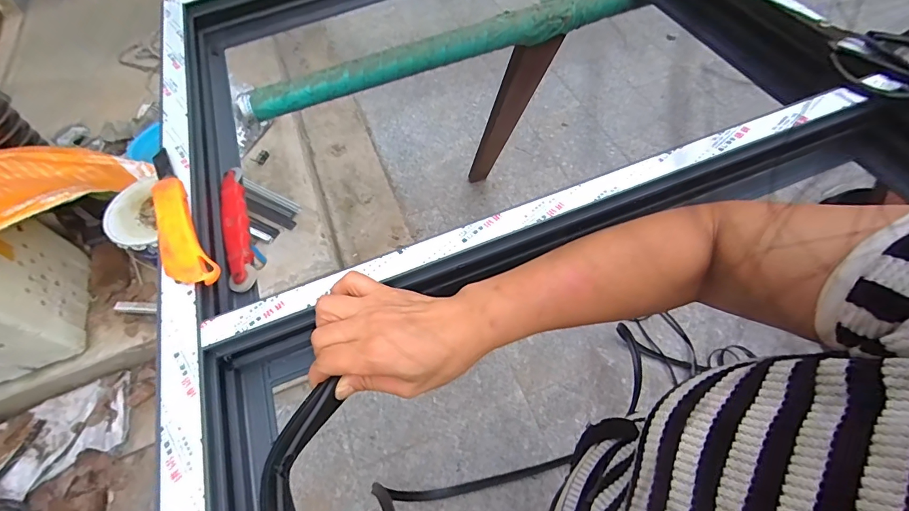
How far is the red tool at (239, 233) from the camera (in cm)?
49.8
